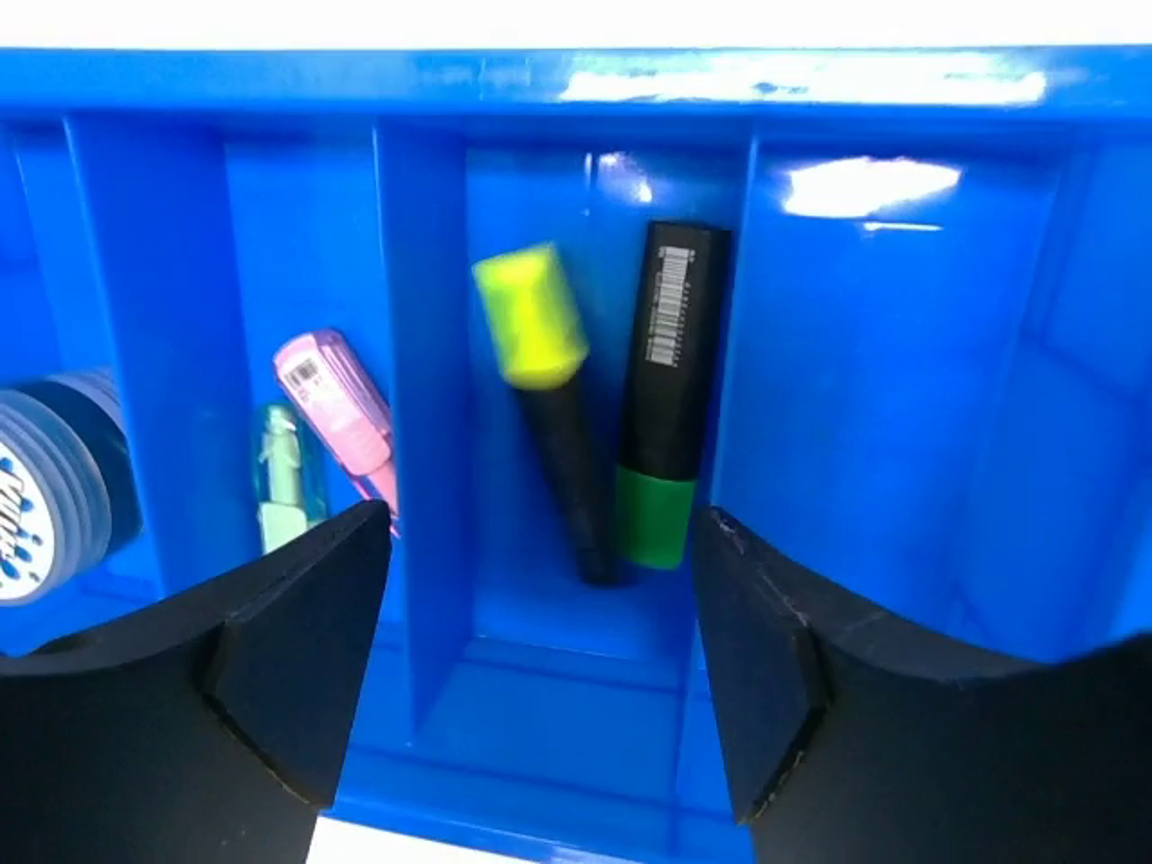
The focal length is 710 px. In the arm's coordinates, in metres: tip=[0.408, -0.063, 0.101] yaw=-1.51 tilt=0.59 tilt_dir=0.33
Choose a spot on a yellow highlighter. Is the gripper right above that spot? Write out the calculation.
Yellow highlighter: at (549, 423)
Going straight down, the gripper lands at: (585, 426)
Gap right in the image ≈ -0.010 m
Gap up in the image ≈ 0.002 m
Image right, in the arm's axes = (cos(yaw), sin(yaw)) = (cos(-1.51), sin(-1.51)) = (0.061, -0.998)
Image up, in the arm's axes = (-sin(yaw), cos(yaw)) = (0.998, 0.061)
Move = gap right * image right + gap up * image up = -0.010 * (0.061, -0.998) + 0.002 * (0.998, 0.061) = (0.001, 0.010) m
New position = tip + move = (0.408, -0.063) + (0.001, 0.010) = (0.409, -0.053) m
Length of the move = sqrt(0.001^2 + 0.010^2) = 0.010 m
Lined up (within 0.02 m)? 0.010 < 0.02, so yes
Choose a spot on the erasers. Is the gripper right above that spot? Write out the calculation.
Erasers: at (333, 405)
Going straight down, the gripper lands at: (585, 426)
Gap right in the image ≈ -0.085 m
Gap up in the image ≈ 0.000 m
Image right, in the arm's axes = (cos(yaw), sin(yaw)) = (cos(-1.51), sin(-1.51)) = (0.061, -0.998)
Image up, in the arm's axes = (-sin(yaw), cos(yaw)) = (0.998, 0.061)
Move = gap right * image right + gap up * image up = -0.085 * (0.061, -0.998) + 0.000 * (0.998, 0.061) = (-0.005, 0.085) m
New position = tip + move = (0.408, -0.063) + (-0.005, 0.085) = (0.403, 0.022) m
Length of the move = sqrt((-0.005)^2 + 0.085^2) = 0.085 m
Lined up (within 0.02 m)? 0.085 >= 0.02, so no
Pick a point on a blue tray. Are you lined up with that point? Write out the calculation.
Blue tray: at (540, 81)
Going straight down, the gripper lands at: (585, 426)
Gap right in the image ≈ 0.001 m
Gap up in the image ≈ 0.083 m
Image right, in the arm's axes = (cos(yaw), sin(yaw)) = (cos(-1.51), sin(-1.51)) = (0.061, -0.998)
Image up, in the arm's axes = (-sin(yaw), cos(yaw)) = (0.998, 0.061)
Move = gap right * image right + gap up * image up = 0.001 * (0.061, -0.998) + 0.083 * (0.998, 0.061) = (0.083, 0.004) m
New position = tip + move = (0.408, -0.063) + (0.083, 0.004) = (0.491, -0.059) m
Length of the move = sqrt(0.083^2 + 0.004^2) = 0.083 m
Lined up (within 0.02 m)? 0.083 >= 0.02, so no
